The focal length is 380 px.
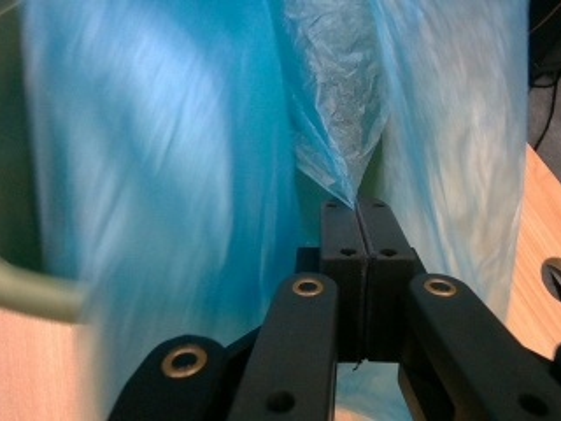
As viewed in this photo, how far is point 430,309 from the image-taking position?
0.209 ft

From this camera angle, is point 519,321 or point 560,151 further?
point 560,151

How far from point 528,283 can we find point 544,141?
126.8cm

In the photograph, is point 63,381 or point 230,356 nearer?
point 230,356

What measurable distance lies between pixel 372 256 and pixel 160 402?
47mm

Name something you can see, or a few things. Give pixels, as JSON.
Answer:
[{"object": "bag", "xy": [337, 132]}]

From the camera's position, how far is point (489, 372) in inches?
1.96

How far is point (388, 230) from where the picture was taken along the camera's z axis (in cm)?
8.9

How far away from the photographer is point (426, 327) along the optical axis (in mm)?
62

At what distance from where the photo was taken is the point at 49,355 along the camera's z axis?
0.890ft

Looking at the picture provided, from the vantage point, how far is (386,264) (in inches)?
3.03

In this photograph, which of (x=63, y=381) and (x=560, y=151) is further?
(x=560, y=151)

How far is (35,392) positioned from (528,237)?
43.2 cm

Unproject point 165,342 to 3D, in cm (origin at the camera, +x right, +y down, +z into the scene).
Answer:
(-1.9, 2.2, 6.4)

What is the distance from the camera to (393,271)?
7.7 cm

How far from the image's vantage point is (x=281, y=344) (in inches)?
2.29

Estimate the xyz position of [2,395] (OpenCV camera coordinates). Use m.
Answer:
(-0.175, 0.117, 0.257)
